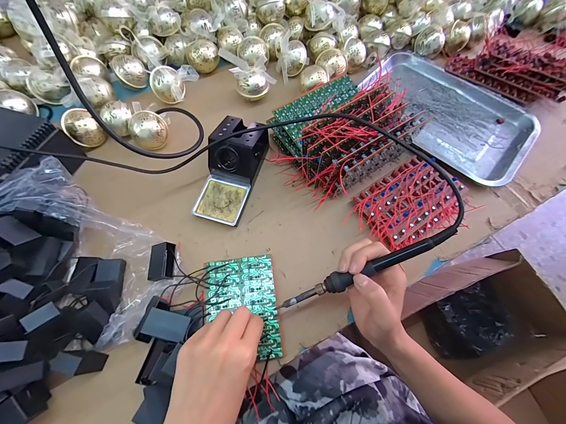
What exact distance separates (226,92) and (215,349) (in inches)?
17.20

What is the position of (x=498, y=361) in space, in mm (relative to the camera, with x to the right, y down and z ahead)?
(656, 455, 782)

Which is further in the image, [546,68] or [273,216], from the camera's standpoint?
[546,68]

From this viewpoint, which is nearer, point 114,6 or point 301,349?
point 301,349

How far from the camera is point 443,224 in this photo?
36.7 cm

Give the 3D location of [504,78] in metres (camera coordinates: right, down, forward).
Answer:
(0.402, -0.243, 0.465)

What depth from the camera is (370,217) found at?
0.374 m

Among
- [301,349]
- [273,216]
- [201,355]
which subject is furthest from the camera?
[273,216]

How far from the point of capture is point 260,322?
28.1 cm

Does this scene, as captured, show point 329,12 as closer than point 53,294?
No

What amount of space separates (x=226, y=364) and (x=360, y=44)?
1.838 feet

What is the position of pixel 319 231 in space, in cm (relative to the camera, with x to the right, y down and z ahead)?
(5.5, 3.0, 39.2)

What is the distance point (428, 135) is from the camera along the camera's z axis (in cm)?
46.1

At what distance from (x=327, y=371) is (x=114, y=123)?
539 millimetres

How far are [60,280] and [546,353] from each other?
110.2cm

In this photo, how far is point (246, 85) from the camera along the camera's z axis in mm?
458

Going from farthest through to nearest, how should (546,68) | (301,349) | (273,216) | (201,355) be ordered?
1. (546,68)
2. (273,216)
3. (301,349)
4. (201,355)

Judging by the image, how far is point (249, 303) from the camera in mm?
334

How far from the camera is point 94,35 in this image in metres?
0.496

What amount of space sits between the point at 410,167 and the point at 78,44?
24.62 inches

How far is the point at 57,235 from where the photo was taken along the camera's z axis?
1.107ft

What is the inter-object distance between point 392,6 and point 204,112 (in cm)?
45.1

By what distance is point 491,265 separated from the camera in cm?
79.4
